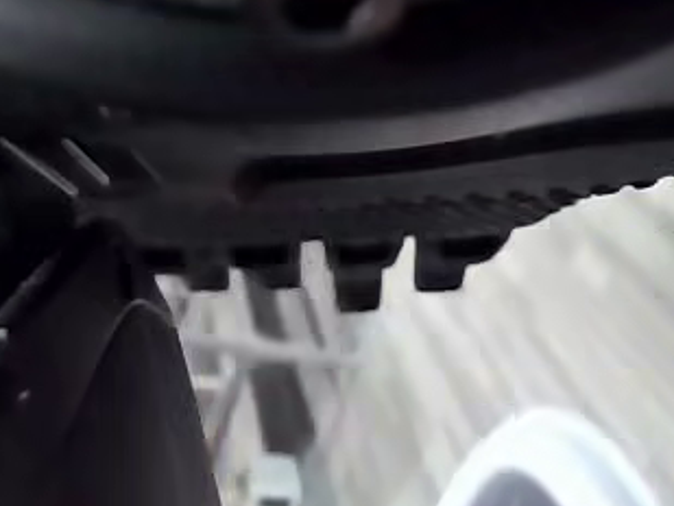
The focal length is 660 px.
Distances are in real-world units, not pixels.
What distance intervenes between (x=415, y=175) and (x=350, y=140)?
0.011 meters

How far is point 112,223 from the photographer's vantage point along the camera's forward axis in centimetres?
7.0

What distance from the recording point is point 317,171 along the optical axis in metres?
0.068

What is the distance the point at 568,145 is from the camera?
70 mm

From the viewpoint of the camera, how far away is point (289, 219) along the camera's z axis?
0.251ft

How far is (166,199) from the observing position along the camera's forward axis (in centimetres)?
6.9

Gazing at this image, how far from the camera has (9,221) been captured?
0.202 feet

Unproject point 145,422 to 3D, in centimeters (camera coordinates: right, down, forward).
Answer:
(-2.0, 1.7, 6.4)

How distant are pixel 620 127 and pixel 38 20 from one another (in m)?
0.053

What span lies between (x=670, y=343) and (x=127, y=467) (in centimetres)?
92.6

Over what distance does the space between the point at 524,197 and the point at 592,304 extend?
37.91 inches

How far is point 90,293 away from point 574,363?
39.76 inches

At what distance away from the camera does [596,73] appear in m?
0.061

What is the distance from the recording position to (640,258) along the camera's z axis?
0.931 metres

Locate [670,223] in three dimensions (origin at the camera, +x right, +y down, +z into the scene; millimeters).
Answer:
(412, -31, 903)

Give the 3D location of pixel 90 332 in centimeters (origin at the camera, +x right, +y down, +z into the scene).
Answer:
(-2.3, 0.7, 5.9)

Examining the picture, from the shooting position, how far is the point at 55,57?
51 mm
